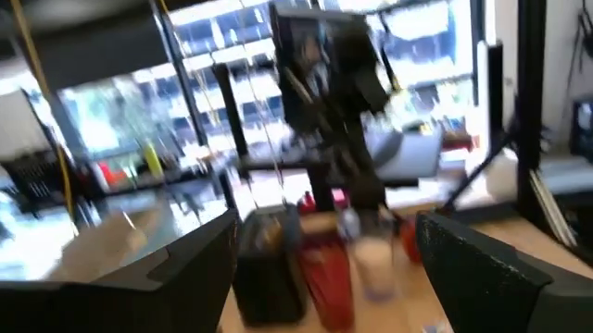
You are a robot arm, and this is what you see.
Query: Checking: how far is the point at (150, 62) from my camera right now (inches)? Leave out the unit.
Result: 130.9
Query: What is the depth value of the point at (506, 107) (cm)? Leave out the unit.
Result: 248.0
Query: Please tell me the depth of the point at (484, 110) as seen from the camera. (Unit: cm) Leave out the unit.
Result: 234.8
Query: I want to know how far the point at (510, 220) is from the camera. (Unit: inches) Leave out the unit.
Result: 28.0
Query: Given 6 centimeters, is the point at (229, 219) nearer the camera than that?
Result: no
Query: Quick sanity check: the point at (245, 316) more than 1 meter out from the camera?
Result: no
